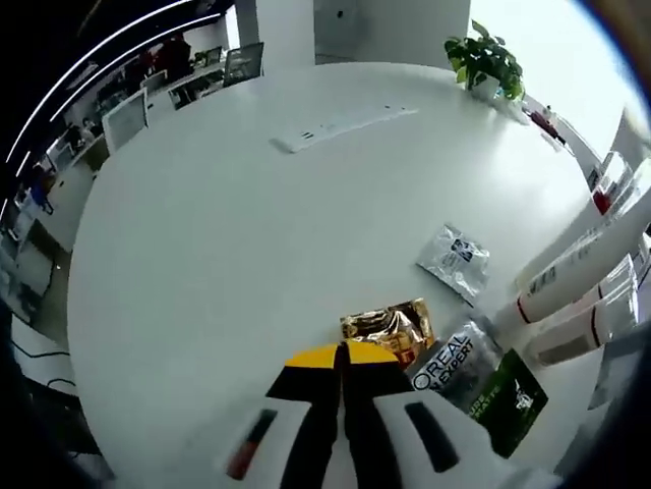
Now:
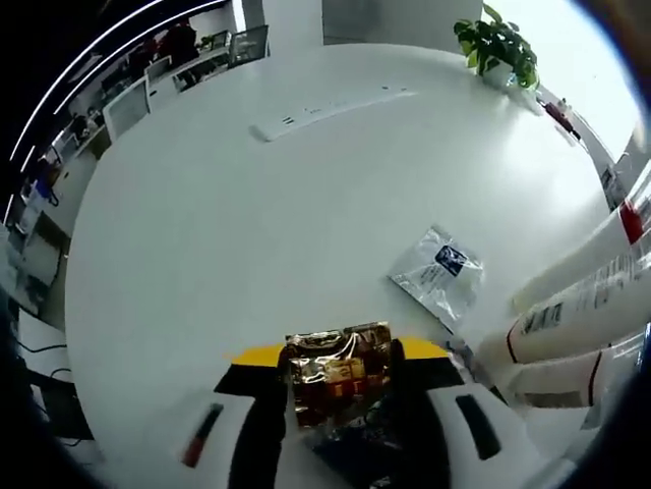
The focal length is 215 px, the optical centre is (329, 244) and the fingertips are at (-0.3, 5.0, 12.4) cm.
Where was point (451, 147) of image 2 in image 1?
[450, 158]
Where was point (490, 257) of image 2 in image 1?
[492, 249]
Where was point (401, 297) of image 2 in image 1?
[428, 279]
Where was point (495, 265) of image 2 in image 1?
[497, 255]
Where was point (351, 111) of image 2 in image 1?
[362, 128]
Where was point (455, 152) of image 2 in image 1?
[454, 163]
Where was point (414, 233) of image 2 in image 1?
[430, 230]
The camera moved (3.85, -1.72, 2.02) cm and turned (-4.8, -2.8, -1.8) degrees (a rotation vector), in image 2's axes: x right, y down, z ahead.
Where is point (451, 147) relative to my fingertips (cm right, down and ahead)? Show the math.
Match in image 1: (450, 158)
Lens distortion: too large to triangulate
Depth by eye ≈ 21.2 cm
Right of the camera ≈ 14.9 cm
Down from the camera ≈ -11.8 cm
Offset = (right, down, depth) - fingertips = (14.9, -11.8, 21.2) - (-0.3, 5.0, 12.4) = (15.2, -16.8, 8.8) cm
Between the fingers? no
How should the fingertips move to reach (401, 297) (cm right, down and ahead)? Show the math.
Match in image 1: (428, 279)
Lens distortion: too large to triangulate
Depth by eye ≈ 13.3 cm
Right of the camera ≈ 4.7 cm
Down from the camera ≈ 3.5 cm
Offset = (right, down, depth) - fingertips = (4.7, 3.5, 13.3) - (-0.3, 5.0, 12.4) = (5.0, -1.5, 0.9) cm
Between the fingers? no
